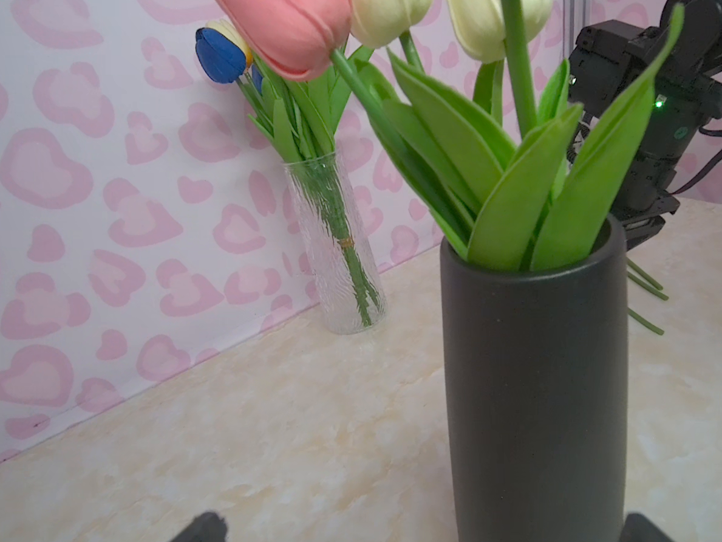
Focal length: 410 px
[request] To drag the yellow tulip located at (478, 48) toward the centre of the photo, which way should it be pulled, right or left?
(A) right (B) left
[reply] (B)
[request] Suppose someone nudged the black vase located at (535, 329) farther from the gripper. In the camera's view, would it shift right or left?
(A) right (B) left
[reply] (A)
